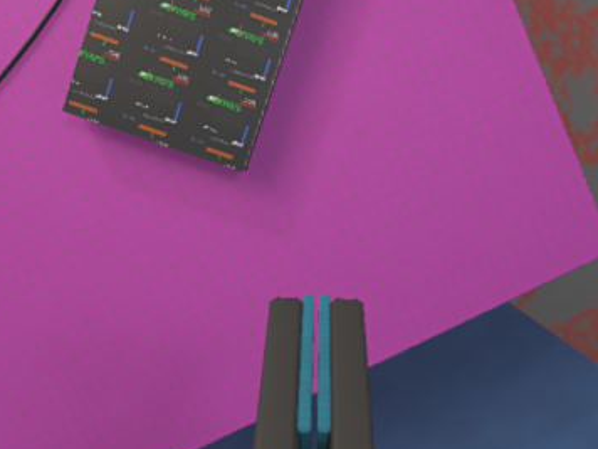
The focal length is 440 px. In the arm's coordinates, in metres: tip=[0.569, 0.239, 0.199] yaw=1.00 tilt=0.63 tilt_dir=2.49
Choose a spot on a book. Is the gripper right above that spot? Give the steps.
Book: pixel (195, 7)
Spot straight below the gripper: (300, 197)
Error right in the image ≈ -0.078 m
Error up in the image ≈ 0.139 m
Image right, in the arm's axes = (cos(yaw), sin(yaw)) = (cos(1.00), sin(1.00)) = (0.540, 0.841)
Image up, in the arm's axes = (-sin(yaw), cos(yaw)) = (-0.841, 0.540)
Move = error right * image right + error up * image up = -0.078 * (0.540, 0.841) + 0.139 * (-0.841, 0.540) = (-0.159, 0.009) m
New position = tip + move = (0.569, 0.239) + (-0.159, 0.009) = (0.410, 0.248) m
Distance to move = sqrt((-0.159)^2 + 0.009^2) = 0.159 m
Lined up (within 0.02 m)? 0.159 >= 0.02, so no
